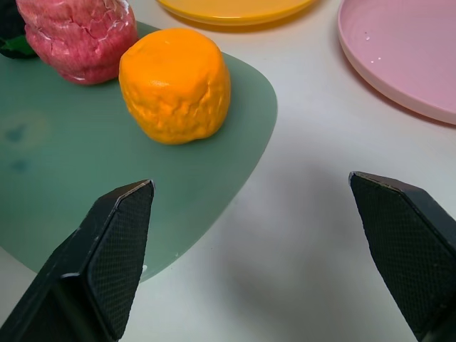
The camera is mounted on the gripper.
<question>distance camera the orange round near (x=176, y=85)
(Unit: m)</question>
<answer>around 0.148 m</answer>
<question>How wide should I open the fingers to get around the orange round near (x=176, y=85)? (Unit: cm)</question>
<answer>around 6.3 cm</answer>
